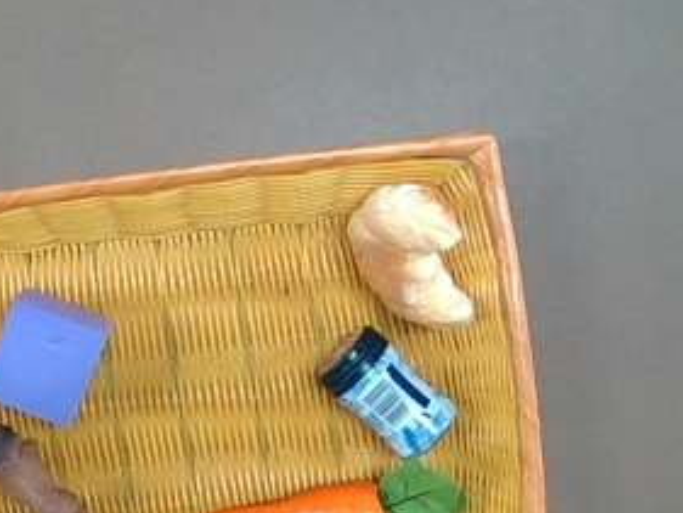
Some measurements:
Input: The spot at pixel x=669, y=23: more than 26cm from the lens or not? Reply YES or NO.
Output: YES
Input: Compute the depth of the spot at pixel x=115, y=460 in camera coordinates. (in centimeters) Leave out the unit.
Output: 59.5
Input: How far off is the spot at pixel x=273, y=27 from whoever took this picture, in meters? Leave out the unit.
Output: 0.611
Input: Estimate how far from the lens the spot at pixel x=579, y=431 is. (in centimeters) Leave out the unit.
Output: 63.6
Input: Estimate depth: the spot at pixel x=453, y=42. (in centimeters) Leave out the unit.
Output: 62.4
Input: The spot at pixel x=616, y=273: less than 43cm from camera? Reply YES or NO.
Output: NO
